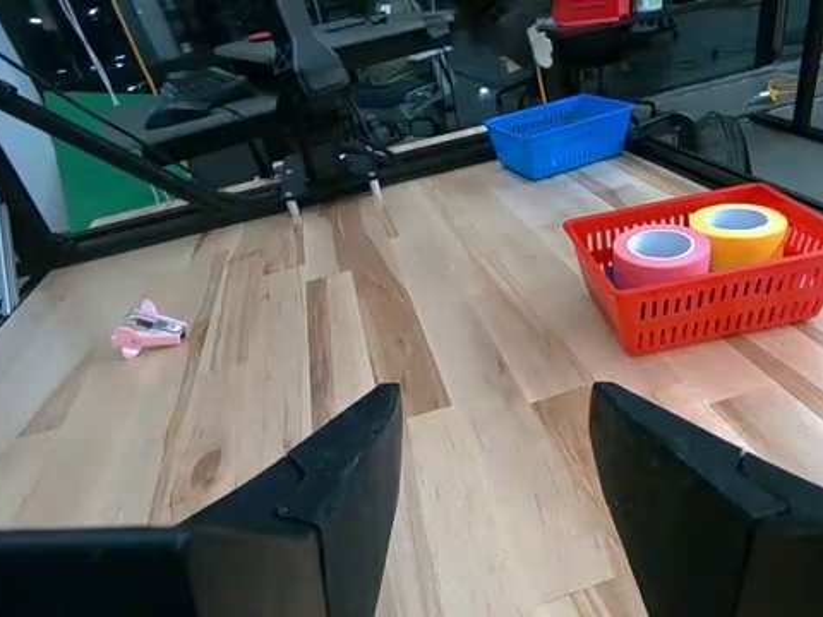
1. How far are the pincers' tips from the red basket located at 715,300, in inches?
About 10.7 in.
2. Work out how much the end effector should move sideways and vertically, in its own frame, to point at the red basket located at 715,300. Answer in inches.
5.9 in to the right; 2.2 in down.
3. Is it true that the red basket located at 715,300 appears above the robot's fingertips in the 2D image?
Yes.
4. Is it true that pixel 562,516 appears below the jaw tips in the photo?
Yes.
